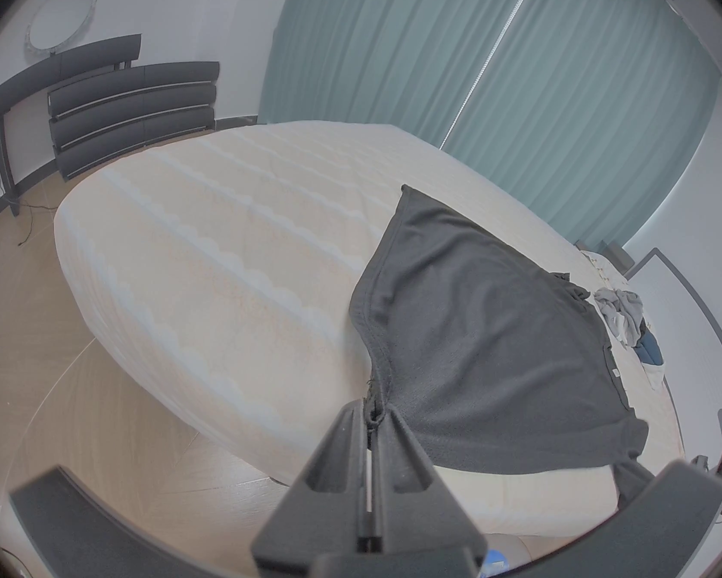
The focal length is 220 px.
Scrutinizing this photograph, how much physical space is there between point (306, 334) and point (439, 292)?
0.133 metres

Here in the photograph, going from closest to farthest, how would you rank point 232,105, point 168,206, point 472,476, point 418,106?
point 472,476, point 168,206, point 418,106, point 232,105

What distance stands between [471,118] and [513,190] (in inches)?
23.07

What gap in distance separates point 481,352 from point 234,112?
98.29 inches

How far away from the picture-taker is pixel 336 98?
1464mm

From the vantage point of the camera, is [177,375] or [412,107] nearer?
[177,375]

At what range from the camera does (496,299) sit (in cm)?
24.0

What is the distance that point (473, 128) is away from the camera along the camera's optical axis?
122.8 cm

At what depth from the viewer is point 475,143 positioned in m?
1.278

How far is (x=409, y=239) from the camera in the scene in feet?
0.852

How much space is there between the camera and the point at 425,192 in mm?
451

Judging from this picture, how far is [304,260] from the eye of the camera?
0.655 ft

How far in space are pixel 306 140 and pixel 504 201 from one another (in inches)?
34.72

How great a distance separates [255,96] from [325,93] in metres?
0.751

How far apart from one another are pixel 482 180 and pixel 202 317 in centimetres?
127.6

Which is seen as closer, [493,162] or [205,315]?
[205,315]

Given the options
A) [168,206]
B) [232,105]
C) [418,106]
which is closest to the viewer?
[168,206]

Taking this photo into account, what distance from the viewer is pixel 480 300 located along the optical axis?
227 millimetres

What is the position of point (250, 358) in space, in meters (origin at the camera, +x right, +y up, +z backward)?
(-0.072, -0.045, -0.133)

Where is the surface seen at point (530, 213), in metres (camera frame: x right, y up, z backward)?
(0.953, 0.432, -1.036)

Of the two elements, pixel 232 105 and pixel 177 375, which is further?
pixel 232 105

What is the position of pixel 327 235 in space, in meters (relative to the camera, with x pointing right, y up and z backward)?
(-0.036, 0.058, -0.235)

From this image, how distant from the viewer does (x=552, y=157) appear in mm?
1095
